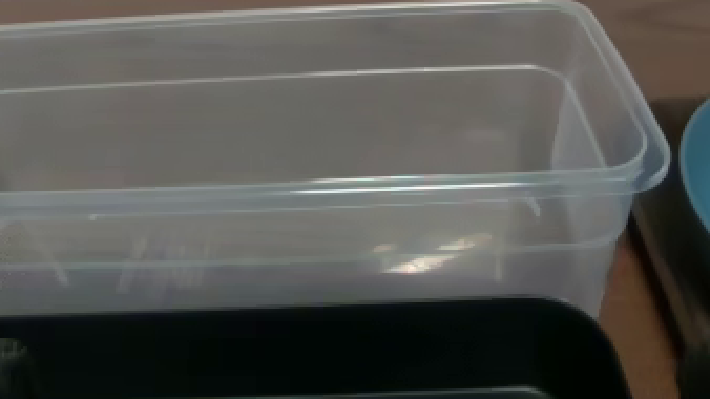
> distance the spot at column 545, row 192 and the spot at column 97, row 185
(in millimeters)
261 millimeters
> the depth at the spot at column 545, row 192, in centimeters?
21.1 centimeters
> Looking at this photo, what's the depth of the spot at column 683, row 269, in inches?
11.8 inches
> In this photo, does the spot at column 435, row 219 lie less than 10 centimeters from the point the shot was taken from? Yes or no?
no
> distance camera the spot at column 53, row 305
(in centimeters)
26.9 centimeters
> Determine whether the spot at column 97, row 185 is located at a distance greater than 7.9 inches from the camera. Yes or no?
yes
